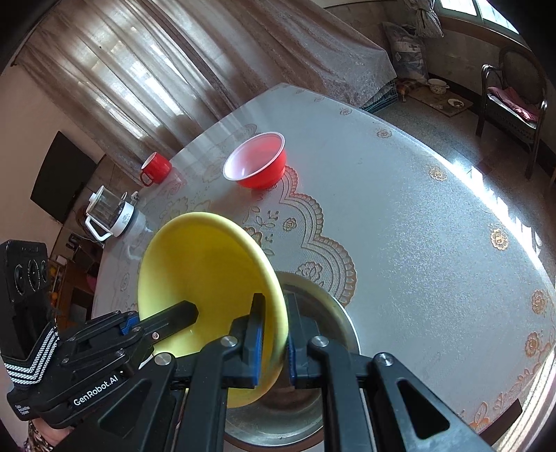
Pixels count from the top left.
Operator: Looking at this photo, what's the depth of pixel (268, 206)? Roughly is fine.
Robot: around 32 cm
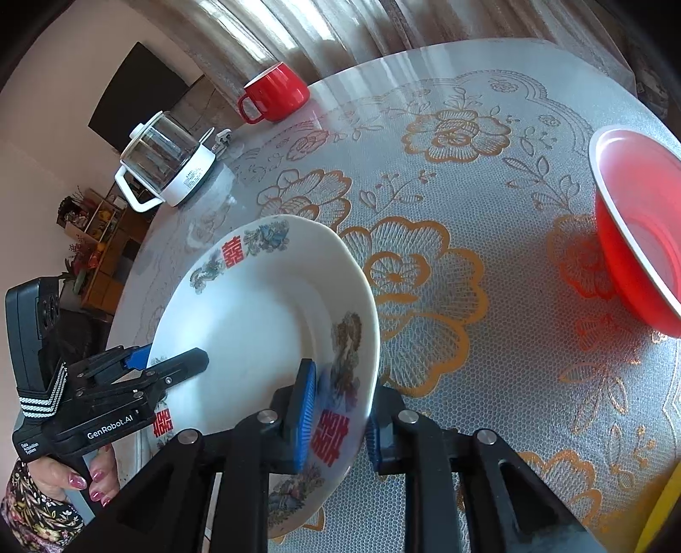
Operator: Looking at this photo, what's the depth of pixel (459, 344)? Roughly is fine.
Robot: around 11 cm
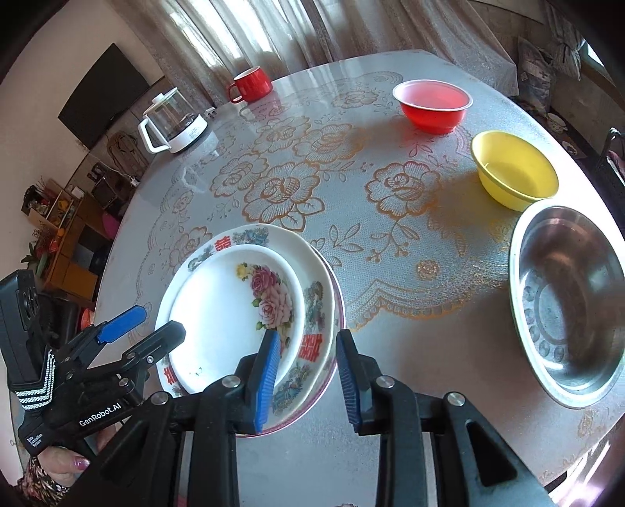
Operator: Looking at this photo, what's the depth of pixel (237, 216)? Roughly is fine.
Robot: around 31 cm
